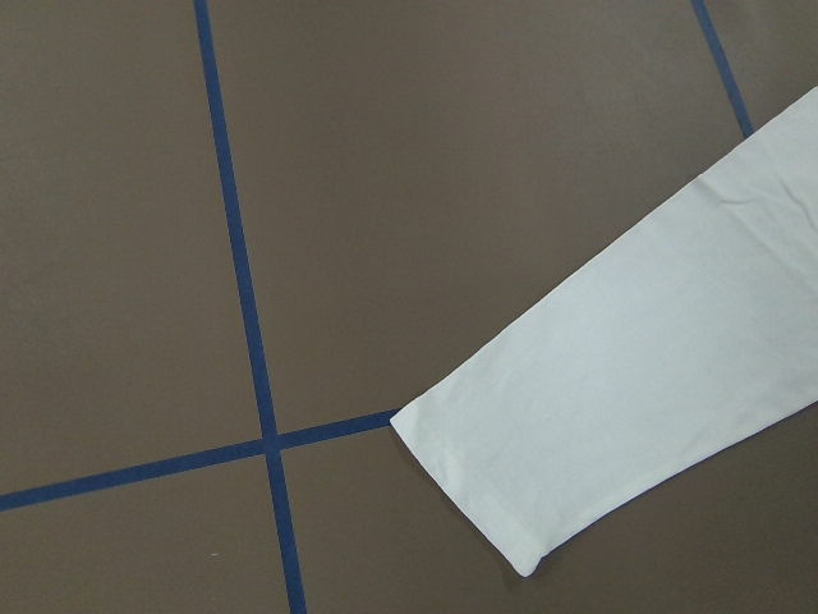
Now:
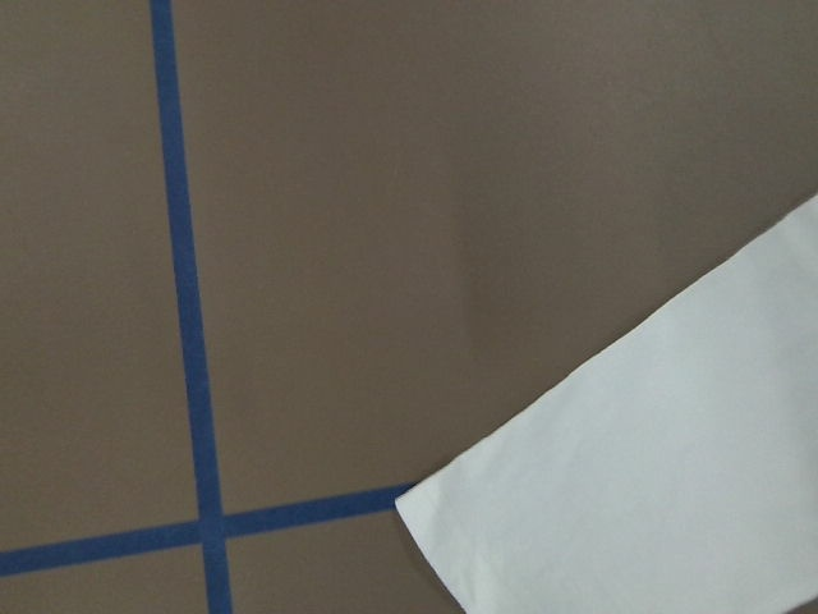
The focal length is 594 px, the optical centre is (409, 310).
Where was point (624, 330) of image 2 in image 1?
[537, 300]
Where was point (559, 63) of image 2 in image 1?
[480, 131]
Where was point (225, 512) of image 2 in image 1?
[279, 432]
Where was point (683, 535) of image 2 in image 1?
[588, 433]
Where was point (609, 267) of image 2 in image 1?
[523, 260]
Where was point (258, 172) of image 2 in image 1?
[288, 215]
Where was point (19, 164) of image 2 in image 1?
[138, 222]
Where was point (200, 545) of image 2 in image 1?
[264, 455]
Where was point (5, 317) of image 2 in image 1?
[133, 317]
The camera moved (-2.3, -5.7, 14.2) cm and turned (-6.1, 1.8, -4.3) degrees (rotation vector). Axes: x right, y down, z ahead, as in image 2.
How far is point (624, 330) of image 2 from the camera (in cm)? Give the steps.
Match in image 1: (537, 300)
Lens distortion: small
With the camera's turn undone = (537, 300) rotated by (6.1, -1.8, 4.3) degrees = (521, 246)
Disparity in x = 521 - 624 = -103 px
Pixels from centre = 521 - 409 = 112 px
Depth = (focal length * move right - pixels from centre * move ahead) / disparity = (594 * (-2.3) - 112 * 14.2) / (-103) = (-1366.2 - 1590.4) / (-103) = -2956.6 / (-103) = 28.7 cm
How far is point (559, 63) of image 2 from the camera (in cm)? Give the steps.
Match in image 1: (480, 131)
Lens distortion: small
With the camera's turn undone = (480, 131) rotated by (6.1, -1.8, 4.3) degrees = (480, 66)
Disparity in x = 480 - 559 = -79 px
Pixels from centre = 480 - 409 = 71 px
Depth = (focal length * move right - pixels from centre * move ahead) / disparity = (594 * (-2.3) - 71 * 14.2) / (-79) = (-1366.2 - 1008.2) / (-79) = -2374.4 / (-79) = 30.1 cm
